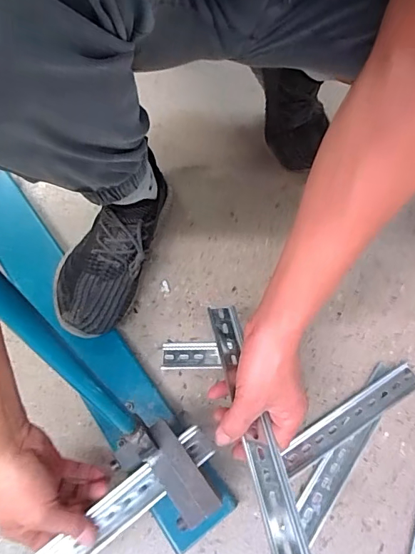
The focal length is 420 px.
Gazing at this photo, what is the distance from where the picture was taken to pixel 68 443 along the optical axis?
1.751 ft

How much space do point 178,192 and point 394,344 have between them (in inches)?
15.32

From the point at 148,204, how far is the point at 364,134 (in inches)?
11.99

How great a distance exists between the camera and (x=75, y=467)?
46.2 cm

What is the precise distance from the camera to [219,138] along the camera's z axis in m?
0.737

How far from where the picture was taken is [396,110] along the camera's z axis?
31.1cm

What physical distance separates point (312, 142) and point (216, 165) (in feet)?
0.520

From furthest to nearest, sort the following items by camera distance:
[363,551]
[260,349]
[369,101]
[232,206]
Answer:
[232,206], [363,551], [260,349], [369,101]

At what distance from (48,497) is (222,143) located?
58.0cm

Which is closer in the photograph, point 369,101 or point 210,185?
point 369,101

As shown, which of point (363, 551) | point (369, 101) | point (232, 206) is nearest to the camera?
point (369, 101)

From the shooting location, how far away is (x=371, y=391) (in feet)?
1.781

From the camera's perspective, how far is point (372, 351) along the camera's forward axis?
0.570 m

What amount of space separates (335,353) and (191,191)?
33.1 centimetres

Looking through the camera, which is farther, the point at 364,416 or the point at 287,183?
the point at 287,183

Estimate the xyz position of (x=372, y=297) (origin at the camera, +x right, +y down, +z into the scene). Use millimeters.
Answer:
(234, 29, 602)

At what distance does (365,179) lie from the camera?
1.087 ft

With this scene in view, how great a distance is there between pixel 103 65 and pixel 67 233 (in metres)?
0.441

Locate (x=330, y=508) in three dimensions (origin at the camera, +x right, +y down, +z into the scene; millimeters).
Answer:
(142, 267, 491)

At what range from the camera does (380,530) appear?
19.06 inches

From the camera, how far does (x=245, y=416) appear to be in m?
0.387

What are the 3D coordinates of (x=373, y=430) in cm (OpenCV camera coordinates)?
(20.7, 19.1, 52.8)

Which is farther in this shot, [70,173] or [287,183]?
[287,183]
